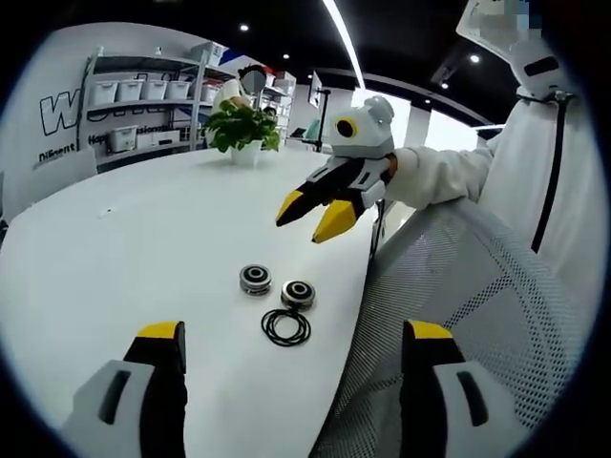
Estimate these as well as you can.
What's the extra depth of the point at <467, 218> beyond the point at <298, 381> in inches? 2.2 inches
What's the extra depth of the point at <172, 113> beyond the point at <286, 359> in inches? 74.7 inches
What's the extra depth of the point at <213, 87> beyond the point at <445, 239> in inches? 73.4 inches
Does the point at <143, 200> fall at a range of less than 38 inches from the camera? Yep
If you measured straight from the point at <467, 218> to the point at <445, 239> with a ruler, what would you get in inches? 1.8 inches
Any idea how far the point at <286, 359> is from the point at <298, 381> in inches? 1.1 inches
